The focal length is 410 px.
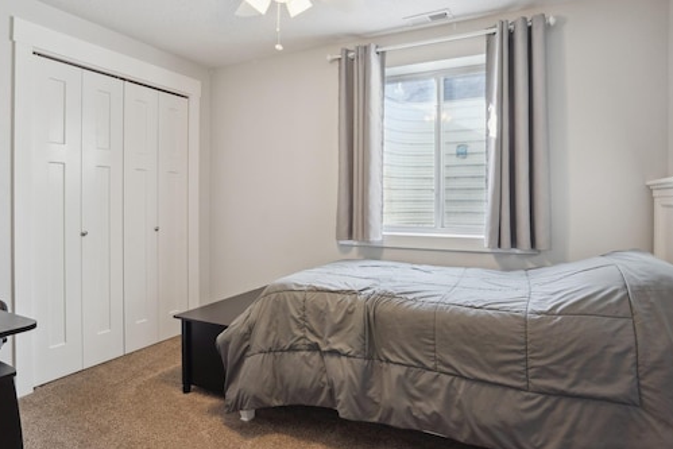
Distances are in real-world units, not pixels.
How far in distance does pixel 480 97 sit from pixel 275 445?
2482 mm

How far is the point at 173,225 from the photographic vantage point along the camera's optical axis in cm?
356

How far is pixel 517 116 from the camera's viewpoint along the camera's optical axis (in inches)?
96.0

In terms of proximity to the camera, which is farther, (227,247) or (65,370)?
(227,247)

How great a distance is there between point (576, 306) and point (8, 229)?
2979 millimetres

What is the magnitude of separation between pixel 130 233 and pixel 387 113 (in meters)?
2.19

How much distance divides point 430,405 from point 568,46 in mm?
2235

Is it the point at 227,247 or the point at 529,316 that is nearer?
the point at 529,316

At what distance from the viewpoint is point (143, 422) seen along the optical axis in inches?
85.6

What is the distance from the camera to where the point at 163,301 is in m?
3.49

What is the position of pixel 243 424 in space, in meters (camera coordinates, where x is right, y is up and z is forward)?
(-0.47, -1.01, 2.14)

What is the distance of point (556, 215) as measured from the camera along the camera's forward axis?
251 cm

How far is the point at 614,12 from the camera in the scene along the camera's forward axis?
2.30 meters

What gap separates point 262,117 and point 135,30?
1125 millimetres

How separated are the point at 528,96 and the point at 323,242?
5.96 ft

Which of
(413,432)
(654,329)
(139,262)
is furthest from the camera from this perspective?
(139,262)

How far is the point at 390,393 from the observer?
177 cm

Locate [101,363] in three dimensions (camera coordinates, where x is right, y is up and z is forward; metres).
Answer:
(-1.66, -0.98, 2.99)

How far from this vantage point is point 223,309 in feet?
8.69

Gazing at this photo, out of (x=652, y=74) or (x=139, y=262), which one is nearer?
(x=652, y=74)

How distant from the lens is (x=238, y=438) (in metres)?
2.01

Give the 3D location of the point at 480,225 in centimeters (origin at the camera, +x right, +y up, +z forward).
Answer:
(102, -1, 283)

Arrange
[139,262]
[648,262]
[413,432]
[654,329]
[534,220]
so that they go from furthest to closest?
[139,262]
[534,220]
[413,432]
[648,262]
[654,329]
